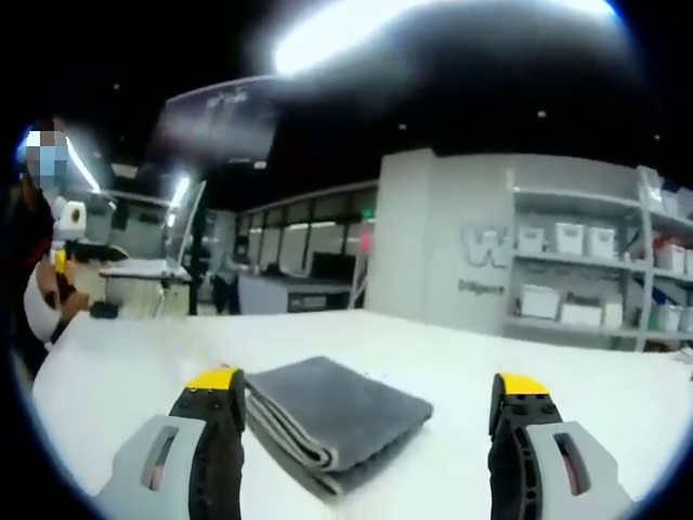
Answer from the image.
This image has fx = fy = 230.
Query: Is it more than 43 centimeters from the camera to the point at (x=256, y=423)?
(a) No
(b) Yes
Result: a
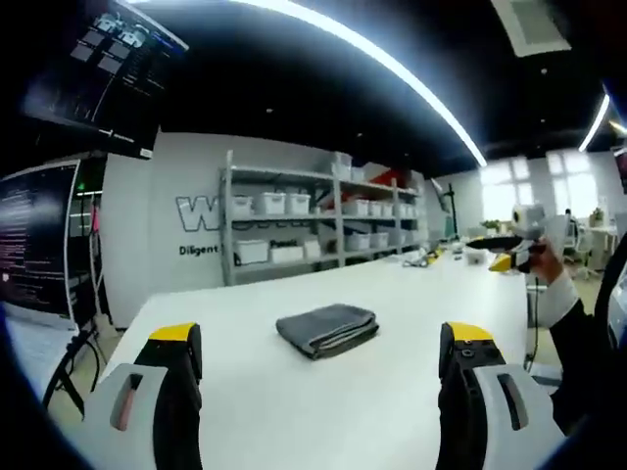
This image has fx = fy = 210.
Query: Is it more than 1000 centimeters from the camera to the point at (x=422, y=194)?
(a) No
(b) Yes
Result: a
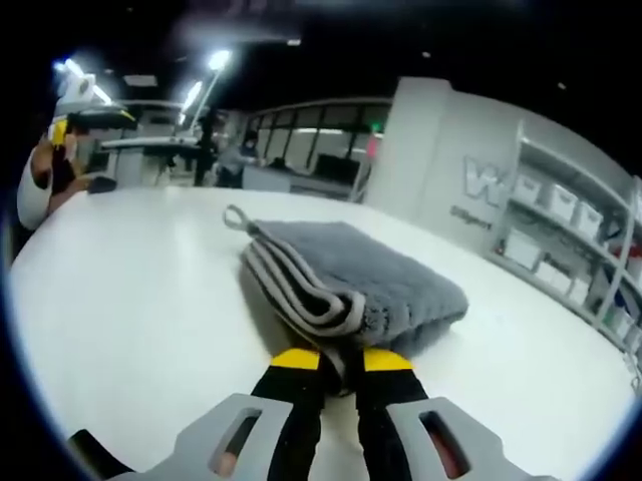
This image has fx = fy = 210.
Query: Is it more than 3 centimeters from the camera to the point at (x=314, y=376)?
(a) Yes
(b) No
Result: a
